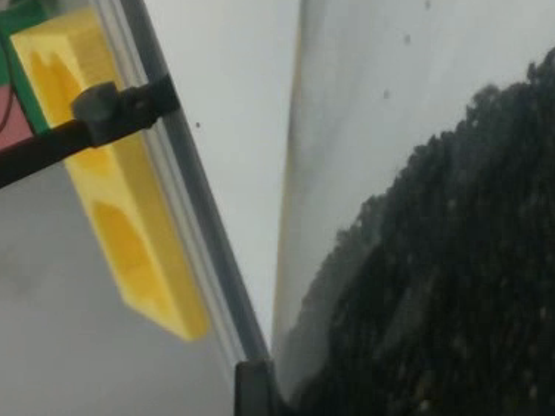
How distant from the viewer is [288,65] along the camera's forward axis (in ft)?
1.460

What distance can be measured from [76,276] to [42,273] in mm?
91

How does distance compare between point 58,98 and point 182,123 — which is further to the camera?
point 58,98

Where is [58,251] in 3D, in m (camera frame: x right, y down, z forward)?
(-0.420, 0.084, 1.700)

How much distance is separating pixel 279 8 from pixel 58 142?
0.699ft

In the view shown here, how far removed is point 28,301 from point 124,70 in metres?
0.922

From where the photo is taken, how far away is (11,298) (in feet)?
5.147

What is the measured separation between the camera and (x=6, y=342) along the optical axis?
142.2 cm

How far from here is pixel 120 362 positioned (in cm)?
127.3

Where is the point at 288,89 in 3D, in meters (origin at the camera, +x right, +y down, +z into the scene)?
(0.006, -0.060, 0.455)

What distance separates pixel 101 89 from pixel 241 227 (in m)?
0.127

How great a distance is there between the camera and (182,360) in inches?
48.33

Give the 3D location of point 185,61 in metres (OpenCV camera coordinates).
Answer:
(-0.055, -0.087, 0.531)

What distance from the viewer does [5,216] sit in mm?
1967

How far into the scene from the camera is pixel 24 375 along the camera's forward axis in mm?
1315

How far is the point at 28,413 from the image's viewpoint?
1.218 m

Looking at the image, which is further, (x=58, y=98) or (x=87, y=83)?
(x=58, y=98)

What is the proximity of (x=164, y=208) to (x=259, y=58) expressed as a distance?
1.085 ft

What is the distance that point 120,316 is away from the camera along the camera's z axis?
139.6 centimetres

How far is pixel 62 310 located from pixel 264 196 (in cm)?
101.7
